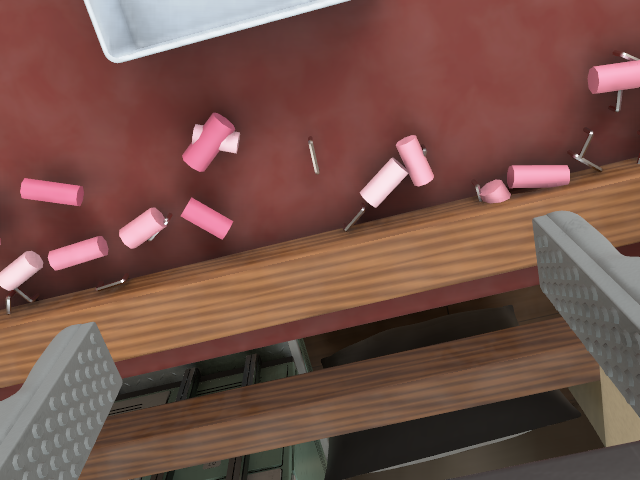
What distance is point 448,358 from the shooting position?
0.63 m

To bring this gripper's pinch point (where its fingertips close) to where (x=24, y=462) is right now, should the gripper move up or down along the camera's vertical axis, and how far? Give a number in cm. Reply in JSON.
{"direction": "down", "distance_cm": 2.5}

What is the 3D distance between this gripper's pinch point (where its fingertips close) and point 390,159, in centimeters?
39.8

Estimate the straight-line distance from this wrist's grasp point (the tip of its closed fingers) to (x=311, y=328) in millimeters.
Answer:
484

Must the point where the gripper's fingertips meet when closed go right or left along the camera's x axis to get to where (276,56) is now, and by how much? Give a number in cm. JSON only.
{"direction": "left", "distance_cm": 3.7}

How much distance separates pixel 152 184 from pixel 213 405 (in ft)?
0.84

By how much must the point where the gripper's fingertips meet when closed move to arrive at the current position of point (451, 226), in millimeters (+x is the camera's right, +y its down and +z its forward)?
(119, -28, 386)

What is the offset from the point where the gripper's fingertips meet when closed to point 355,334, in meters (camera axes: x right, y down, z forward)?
(0.090, 0.221, 1.347)

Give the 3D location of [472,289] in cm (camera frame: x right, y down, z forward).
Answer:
(15.7, 5.1, 61.5)

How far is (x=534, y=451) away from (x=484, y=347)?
1008 millimetres

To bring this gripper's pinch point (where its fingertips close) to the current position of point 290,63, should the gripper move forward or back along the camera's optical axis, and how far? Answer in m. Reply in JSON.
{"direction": "forward", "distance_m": 0.372}

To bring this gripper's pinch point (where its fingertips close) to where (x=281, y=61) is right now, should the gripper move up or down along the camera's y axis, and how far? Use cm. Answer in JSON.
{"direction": "up", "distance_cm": 17.2}

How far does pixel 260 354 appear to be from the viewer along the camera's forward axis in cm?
132.8

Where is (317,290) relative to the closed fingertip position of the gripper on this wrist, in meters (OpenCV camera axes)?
(-0.001, 0.031, 0.410)

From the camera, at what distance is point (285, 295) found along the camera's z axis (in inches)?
22.17

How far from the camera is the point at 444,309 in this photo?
1.47 m

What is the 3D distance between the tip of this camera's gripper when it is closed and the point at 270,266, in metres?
0.40

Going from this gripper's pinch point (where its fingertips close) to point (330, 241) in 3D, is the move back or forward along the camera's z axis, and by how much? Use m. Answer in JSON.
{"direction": "forward", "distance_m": 0.404}

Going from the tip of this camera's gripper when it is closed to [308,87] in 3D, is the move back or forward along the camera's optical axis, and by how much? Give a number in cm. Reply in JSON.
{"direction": "forward", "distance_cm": 38.0}

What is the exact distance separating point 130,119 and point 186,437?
0.33 metres
